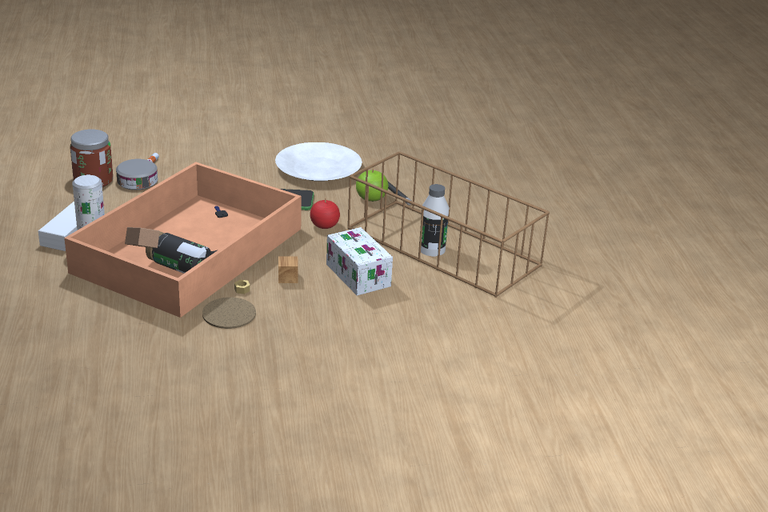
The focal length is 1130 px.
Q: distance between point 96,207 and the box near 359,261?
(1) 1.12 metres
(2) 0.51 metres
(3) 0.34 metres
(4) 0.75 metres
2
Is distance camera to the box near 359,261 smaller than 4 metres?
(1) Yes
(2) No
1
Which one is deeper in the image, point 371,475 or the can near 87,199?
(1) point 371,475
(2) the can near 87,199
2
